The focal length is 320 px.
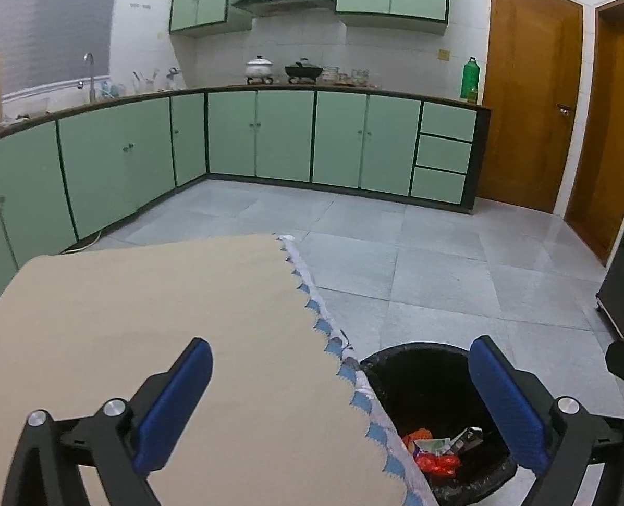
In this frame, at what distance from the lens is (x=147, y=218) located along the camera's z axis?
1.857 meters

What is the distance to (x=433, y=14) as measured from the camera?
157.0cm

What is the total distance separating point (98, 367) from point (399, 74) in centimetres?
262.9

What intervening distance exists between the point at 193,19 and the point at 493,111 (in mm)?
2633

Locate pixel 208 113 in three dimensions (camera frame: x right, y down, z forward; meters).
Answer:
(-0.851, -1.112, 2.300)

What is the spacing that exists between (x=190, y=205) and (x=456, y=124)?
1850 mm

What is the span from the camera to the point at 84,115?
1.267 metres

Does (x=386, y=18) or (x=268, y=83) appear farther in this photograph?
(x=268, y=83)

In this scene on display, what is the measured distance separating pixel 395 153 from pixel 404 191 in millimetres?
278

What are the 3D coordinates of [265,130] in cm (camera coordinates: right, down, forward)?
(-35.7, -90.6, 223.1)

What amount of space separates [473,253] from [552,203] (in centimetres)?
148.1

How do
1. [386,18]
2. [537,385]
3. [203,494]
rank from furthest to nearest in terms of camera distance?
[386,18], [203,494], [537,385]

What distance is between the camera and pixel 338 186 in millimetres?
2264

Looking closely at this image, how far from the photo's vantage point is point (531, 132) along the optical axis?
2037 millimetres

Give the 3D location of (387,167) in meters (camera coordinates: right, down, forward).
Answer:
(0.508, -0.588, 2.087)

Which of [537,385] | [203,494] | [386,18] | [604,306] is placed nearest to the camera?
[537,385]

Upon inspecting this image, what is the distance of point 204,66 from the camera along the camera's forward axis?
8.582 feet

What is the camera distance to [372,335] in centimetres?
105.3

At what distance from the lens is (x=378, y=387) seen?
552mm

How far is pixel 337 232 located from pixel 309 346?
4.702ft

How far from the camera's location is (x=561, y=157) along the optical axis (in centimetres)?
201.9

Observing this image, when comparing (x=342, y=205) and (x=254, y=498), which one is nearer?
(x=254, y=498)

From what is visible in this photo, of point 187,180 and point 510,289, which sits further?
point 187,180
